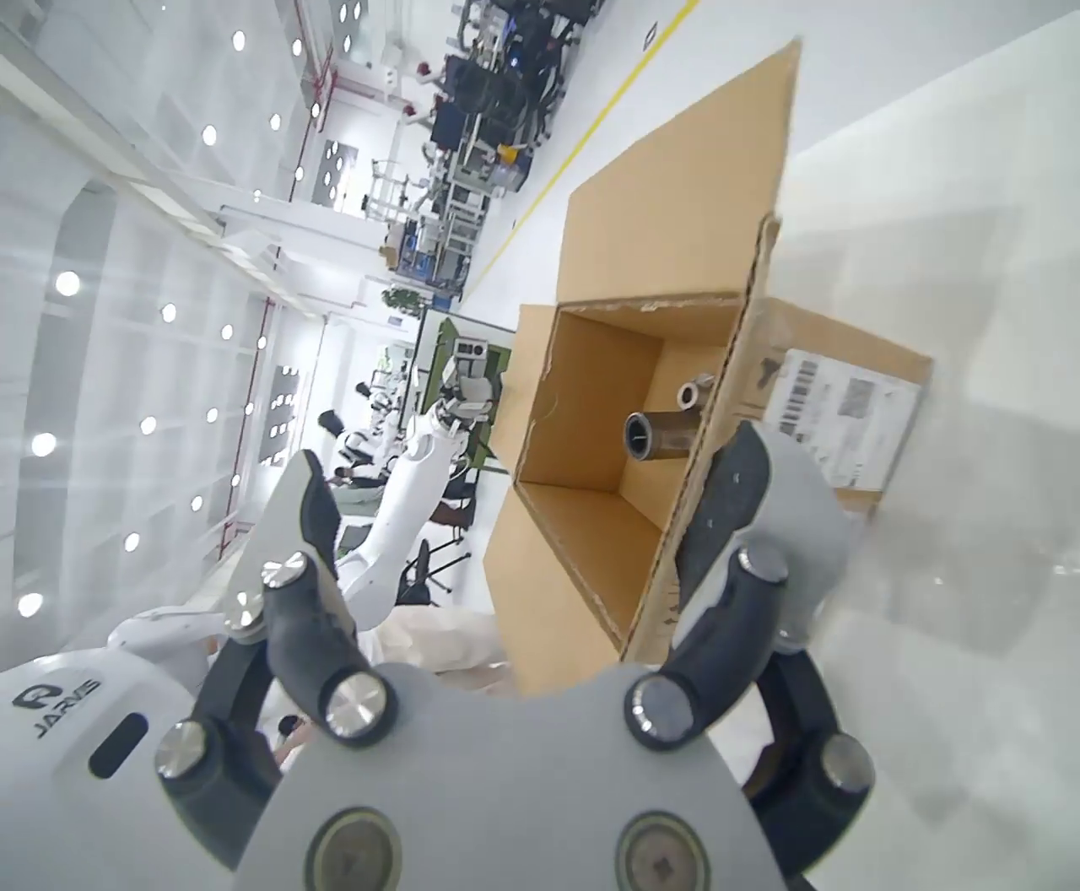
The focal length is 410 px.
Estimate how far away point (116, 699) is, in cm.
33.7
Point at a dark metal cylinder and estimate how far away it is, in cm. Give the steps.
Location: (650, 434)
Edges: (661, 412), (664, 458)
Size in pixels = sqrt((664 - 661)**2 + (458 - 412)**2) = 46 px
Actual size ~ 4.5 cm
Distance = focal length * actual size / size in pixels = 410 * 4.5 / 46 = 40.1 cm
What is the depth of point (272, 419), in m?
6.33
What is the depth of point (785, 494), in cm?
7.5
